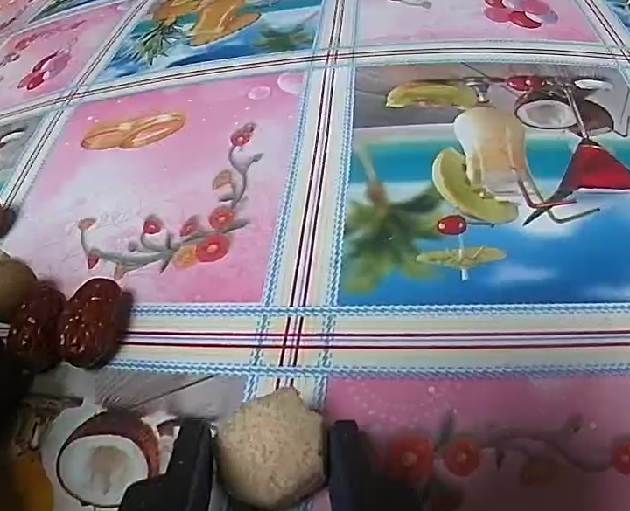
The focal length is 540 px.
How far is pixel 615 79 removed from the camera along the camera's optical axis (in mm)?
202

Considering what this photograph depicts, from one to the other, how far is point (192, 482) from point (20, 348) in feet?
0.291

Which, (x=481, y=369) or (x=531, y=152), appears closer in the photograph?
(x=481, y=369)

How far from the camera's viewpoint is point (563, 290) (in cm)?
14.3

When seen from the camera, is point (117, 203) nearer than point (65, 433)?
No

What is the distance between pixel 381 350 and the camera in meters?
0.142

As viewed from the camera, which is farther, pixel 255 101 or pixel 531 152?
pixel 255 101

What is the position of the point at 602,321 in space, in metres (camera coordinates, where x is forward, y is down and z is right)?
(0.135, 0.017, 0.081)

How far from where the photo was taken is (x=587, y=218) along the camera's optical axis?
6.22 inches

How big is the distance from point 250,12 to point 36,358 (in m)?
0.234

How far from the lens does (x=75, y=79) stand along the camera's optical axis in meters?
0.283

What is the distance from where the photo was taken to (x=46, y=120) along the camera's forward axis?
259 mm

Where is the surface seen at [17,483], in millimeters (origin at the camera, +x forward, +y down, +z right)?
(130, 66, -87)

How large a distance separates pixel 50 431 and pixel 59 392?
0.043 feet

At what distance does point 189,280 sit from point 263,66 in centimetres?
12.7

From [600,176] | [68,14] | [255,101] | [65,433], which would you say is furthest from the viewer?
[68,14]

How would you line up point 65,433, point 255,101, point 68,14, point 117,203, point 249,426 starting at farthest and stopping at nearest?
1. point 68,14
2. point 255,101
3. point 117,203
4. point 65,433
5. point 249,426

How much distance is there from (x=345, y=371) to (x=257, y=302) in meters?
0.036

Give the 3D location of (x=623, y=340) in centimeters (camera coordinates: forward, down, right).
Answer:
(13.0, 2.1, 8.5)

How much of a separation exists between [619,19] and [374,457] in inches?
10.19

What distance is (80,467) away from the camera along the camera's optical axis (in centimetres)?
13.2

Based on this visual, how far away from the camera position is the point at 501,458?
0.117 meters

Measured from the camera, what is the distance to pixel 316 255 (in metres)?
0.167
